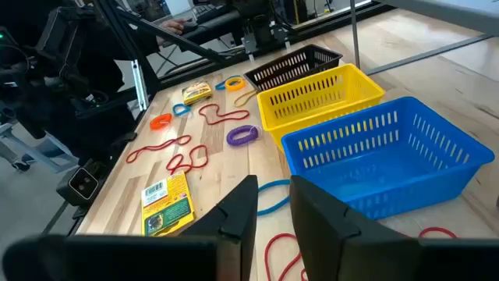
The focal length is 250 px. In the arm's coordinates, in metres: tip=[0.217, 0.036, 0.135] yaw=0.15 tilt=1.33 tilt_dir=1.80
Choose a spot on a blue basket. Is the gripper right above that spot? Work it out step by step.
Blue basket: pixel (387, 156)
Where the gripper would land: below the image
Gap right in the image ≈ 0.110 m
Gap up in the image ≈ 0.153 m
Image right, in the arm's axes = (cos(yaw), sin(yaw)) = (cos(0.15), sin(0.15)) = (0.989, 0.149)
Image up, in the arm's axes = (-sin(yaw), cos(yaw)) = (-0.149, 0.989)
Move = gap right × image right + gap up × image up = 0.110 × (0.989, 0.149) + 0.153 × (-0.149, 0.989) = (0.086, 0.168) m
New position = tip + move = (0.217, 0.036) + (0.086, 0.168) = (0.303, 0.204) m
Distance to move = √(0.086² + 0.168²) = 0.189 m
Lined up (within 0.02 m)? 0.189 ≥ 0.02, so no
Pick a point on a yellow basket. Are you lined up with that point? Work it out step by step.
Yellow basket: pixel (335, 93)
Where the gripper would land: below the image
Gap right in the image ≈ 0.092 m
Gap up in the image ≈ 0.299 m
Image right, in the arm's axes = (cos(yaw), sin(yaw)) = (cos(0.15), sin(0.15)) = (0.989, 0.149)
Image up, in the arm's axes = (-sin(yaw), cos(yaw)) = (-0.149, 0.989)
Move = gap right × image right + gap up × image up = 0.092 × (0.989, 0.149) + 0.299 × (-0.149, 0.989) = (0.046, 0.309) m
New position = tip + move = (0.217, 0.036) + (0.046, 0.309) = (0.263, 0.345) m
Distance to move = √(0.046² + 0.309²) = 0.312 m
Lined up (within 0.02 m)? 0.312 ≥ 0.02, so no
